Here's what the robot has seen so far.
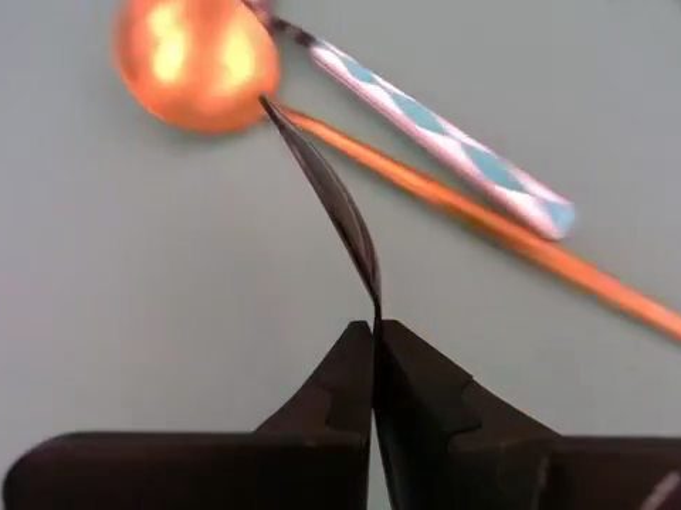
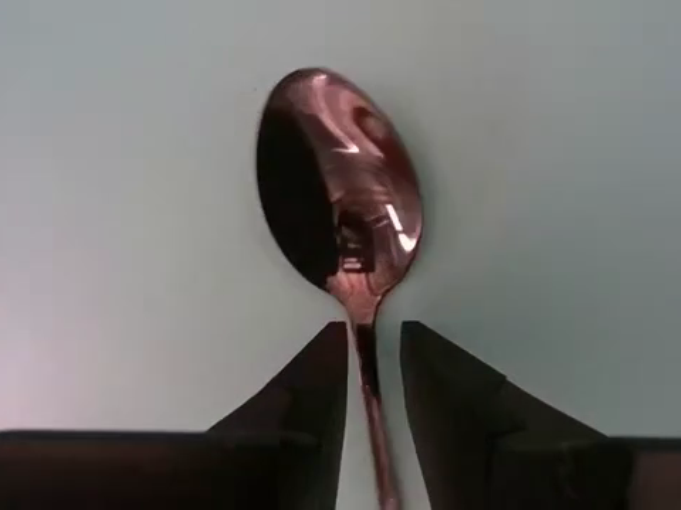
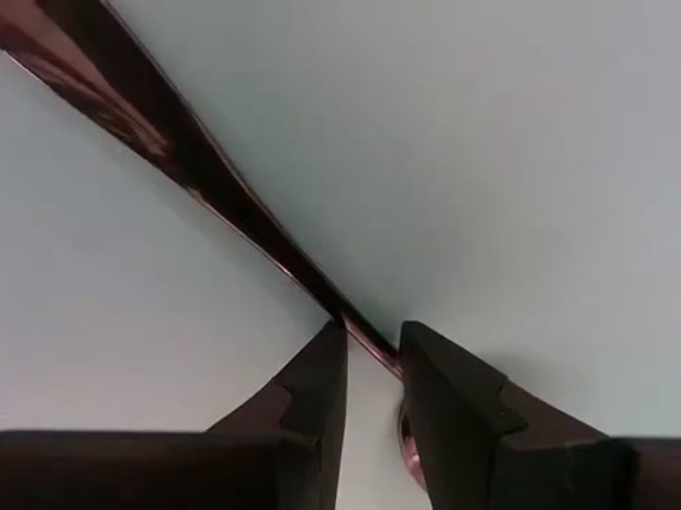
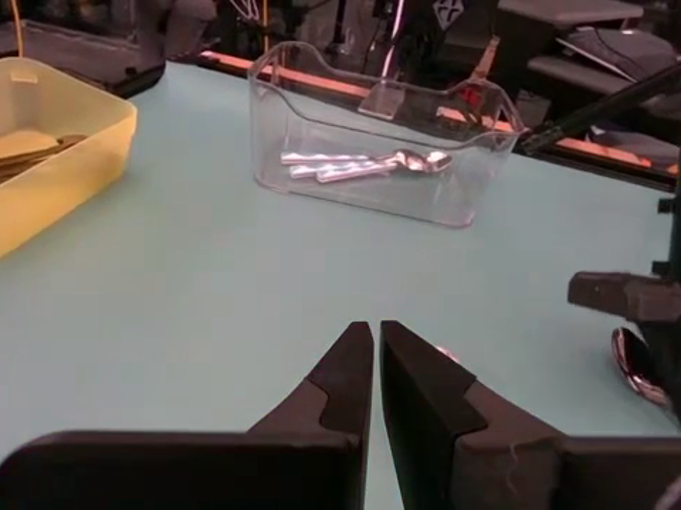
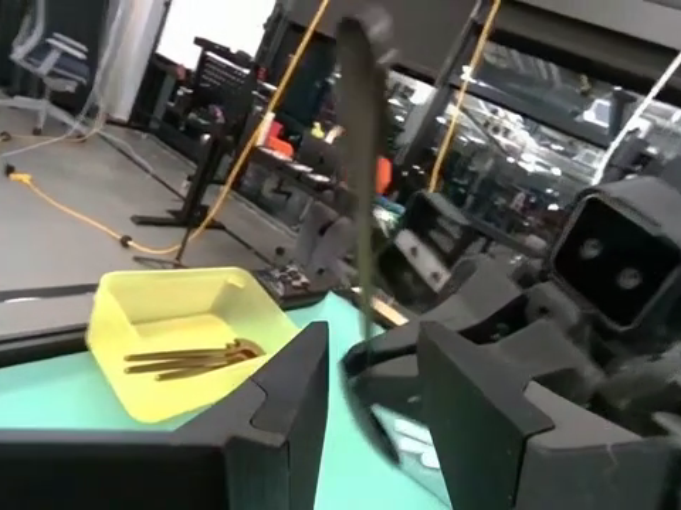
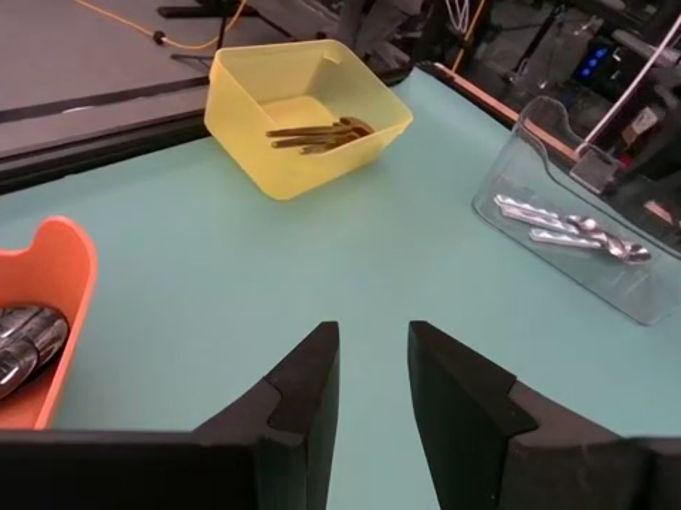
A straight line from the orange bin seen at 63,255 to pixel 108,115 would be 177.9 centimetres long.
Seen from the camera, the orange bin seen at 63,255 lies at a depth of 21.3 centimetres.
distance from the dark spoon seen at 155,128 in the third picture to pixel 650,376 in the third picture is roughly 14.2 centimetres
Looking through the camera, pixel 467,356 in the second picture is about 8.5 centimetres away.
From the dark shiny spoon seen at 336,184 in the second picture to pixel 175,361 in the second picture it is 7.6 centimetres.
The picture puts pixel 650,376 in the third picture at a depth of 13.1 centimetres.
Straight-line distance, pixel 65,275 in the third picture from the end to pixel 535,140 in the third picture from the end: 55.6 centimetres.
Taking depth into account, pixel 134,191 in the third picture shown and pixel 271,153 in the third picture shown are 2.4 centimetres apart.
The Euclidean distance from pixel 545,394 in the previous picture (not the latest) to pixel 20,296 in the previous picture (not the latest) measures 210.2 centimetres.
